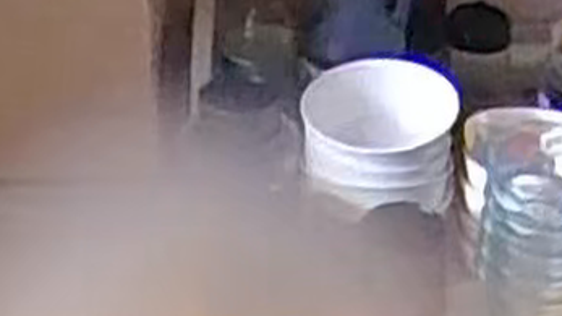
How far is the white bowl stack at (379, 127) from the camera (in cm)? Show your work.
Edge pixels: (298, 113), (459, 113)
True size ~ 11.6 cm
Size in the image = 459 - 298 = 161 px
Focal length ~ 1270 px
Depth = focal length * true size / size in the image = 1270 * 11.6 / 161 = 91.5 cm
